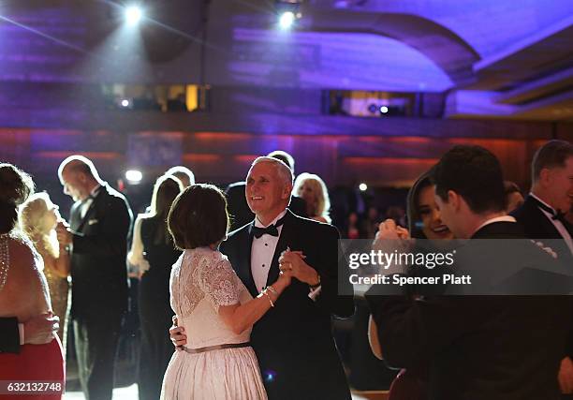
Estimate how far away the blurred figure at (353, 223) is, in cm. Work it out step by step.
Edges: (353, 211), (353, 238)
Actual span ~ 35.6 cm
Apparent span = 238 - 211 = 27 px
Focal length ~ 760 px
Depth = focal length * actual span / apparent span = 760 * 35.6 / 27 = 1002.1 cm
